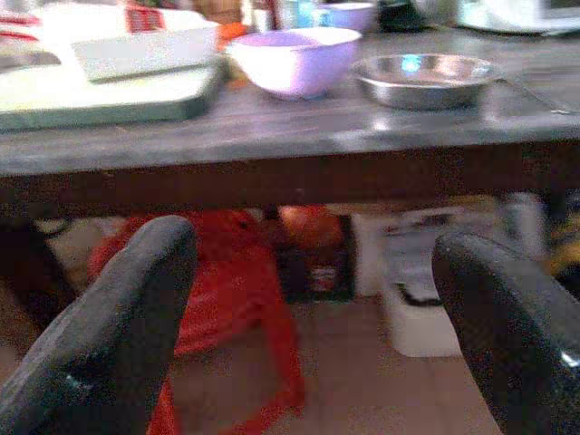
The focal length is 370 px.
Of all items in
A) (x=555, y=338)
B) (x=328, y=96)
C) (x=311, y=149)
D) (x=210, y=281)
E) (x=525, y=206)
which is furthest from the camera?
(x=525, y=206)

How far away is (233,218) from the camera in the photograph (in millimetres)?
646

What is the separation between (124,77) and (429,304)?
706mm

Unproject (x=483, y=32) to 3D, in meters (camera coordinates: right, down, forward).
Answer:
(0.360, -0.349, 0.697)

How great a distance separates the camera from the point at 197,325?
0.533 metres

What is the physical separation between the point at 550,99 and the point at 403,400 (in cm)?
70.1

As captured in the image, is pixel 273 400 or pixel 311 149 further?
pixel 273 400

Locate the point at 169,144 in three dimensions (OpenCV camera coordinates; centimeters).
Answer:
(-10.9, -6.4, 32.8)

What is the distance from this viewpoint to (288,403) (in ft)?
2.662

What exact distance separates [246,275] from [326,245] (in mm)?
440

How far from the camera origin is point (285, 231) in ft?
3.138

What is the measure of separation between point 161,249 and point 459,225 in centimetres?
90.7

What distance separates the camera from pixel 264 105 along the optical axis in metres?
0.398

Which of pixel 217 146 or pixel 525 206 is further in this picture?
pixel 525 206

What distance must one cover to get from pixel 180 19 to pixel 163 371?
1.730ft

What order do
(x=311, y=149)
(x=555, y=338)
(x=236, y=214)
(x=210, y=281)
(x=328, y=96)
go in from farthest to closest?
(x=236, y=214), (x=210, y=281), (x=328, y=96), (x=311, y=149), (x=555, y=338)

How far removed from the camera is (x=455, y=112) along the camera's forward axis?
0.347 m

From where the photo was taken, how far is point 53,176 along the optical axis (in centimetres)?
31.8

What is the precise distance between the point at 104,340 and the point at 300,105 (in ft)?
1.174

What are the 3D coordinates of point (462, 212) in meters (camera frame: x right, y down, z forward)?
(0.418, -0.009, 0.911)

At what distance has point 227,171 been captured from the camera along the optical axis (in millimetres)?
320

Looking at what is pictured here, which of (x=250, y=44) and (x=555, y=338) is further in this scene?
(x=250, y=44)

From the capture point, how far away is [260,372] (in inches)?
34.25
